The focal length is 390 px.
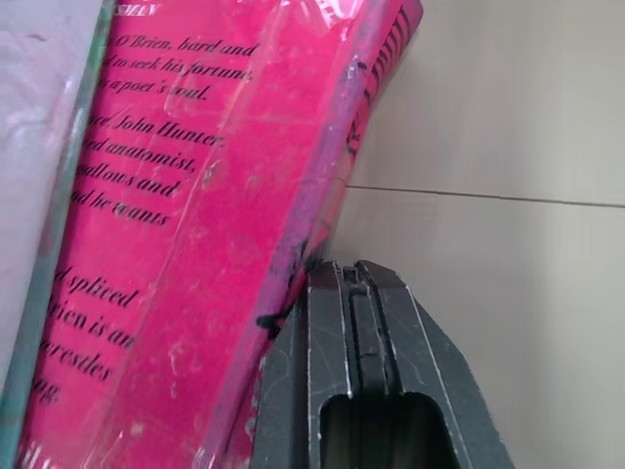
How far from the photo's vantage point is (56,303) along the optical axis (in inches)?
3.71

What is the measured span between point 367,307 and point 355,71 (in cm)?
5.4

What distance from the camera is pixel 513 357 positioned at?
94 millimetres

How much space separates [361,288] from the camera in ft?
0.24

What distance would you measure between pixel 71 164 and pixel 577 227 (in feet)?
0.45

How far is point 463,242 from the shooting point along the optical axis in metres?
0.11

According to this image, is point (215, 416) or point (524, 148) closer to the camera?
point (215, 416)

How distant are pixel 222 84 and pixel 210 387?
7.1 centimetres

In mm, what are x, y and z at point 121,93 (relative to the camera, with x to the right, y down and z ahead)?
(-51, -39, 105)

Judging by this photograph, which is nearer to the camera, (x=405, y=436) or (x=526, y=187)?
(x=405, y=436)

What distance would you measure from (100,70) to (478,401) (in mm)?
122

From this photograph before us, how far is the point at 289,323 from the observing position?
0.07 metres

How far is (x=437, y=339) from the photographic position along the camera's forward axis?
66 millimetres

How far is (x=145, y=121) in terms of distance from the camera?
10.1 cm

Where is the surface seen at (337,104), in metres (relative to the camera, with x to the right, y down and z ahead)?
(0.007, -0.029, 0.086)

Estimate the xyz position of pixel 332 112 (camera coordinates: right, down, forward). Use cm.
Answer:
(0.5, -2.7, 8.6)

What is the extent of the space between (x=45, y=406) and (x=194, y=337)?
4.3cm

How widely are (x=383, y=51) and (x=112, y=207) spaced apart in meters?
0.08

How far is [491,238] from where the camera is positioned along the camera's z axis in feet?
0.35

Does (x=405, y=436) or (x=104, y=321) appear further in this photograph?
(x=104, y=321)

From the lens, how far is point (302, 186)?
8.3cm
